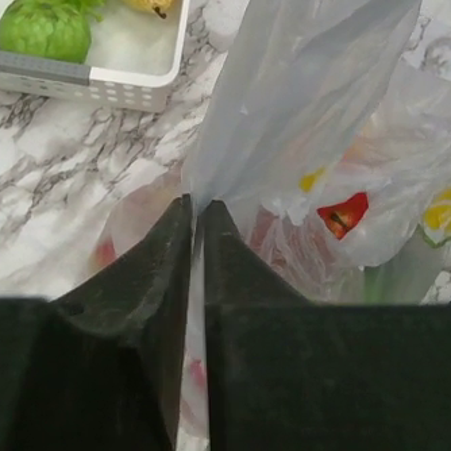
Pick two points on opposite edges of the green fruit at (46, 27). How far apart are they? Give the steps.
Real span: about 7.1 cm
Opposite edges: (0, 19), (90, 35)
Span in pixels = sqrt((90 - 0)^2 + (35 - 19)^2) = 91 px
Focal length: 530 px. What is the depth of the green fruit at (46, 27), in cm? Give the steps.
Distance from the camera = focal length * real span / span in pixels = 530 * 7.1 / 91 = 41.4 cm
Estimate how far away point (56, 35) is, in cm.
41.5
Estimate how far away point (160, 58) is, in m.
0.494
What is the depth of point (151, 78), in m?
0.399
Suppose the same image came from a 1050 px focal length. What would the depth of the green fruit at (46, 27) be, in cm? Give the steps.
Distance from the camera = focal length * real span / span in pixels = 1050 * 7.1 / 91 = 81.9 cm
